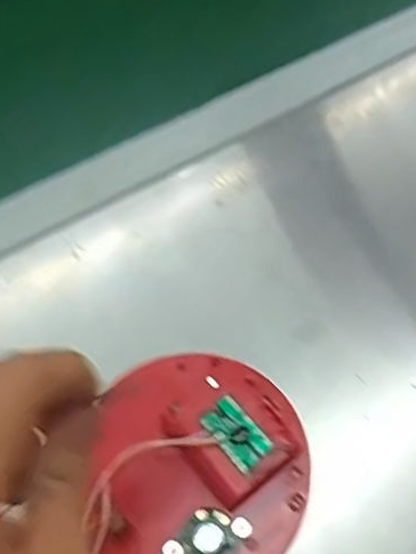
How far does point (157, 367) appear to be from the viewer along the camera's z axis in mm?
379

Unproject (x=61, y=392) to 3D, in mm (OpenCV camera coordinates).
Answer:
(-44, 35, 211)

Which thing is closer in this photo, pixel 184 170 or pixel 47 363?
pixel 47 363

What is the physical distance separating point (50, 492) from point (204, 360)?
0.17m

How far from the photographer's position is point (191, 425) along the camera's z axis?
0.35 m

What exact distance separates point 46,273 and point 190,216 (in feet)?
0.32

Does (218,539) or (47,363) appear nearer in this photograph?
(47,363)

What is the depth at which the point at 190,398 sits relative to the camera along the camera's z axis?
0.35m

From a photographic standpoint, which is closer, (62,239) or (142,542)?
(142,542)

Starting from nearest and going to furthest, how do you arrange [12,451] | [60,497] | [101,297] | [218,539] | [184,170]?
[12,451], [60,497], [218,539], [101,297], [184,170]

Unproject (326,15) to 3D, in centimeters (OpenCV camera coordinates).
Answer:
(17.7, -39.2, 99.3)

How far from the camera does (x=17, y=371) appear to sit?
203 millimetres

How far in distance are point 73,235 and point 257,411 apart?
17.1cm

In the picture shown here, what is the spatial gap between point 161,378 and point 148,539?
81 millimetres

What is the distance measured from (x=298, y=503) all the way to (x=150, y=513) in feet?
0.24

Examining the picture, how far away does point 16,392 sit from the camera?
7.91 inches

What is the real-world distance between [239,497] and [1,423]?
0.17 m

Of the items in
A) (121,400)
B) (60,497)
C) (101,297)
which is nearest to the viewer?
(60,497)

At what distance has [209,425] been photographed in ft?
1.13

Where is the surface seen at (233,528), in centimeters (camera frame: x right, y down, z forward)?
(1.3, 12.0, 32.9)

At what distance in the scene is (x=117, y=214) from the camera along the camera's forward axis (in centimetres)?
44.9

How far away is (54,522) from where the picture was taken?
211 millimetres

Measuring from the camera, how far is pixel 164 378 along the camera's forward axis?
1.228ft
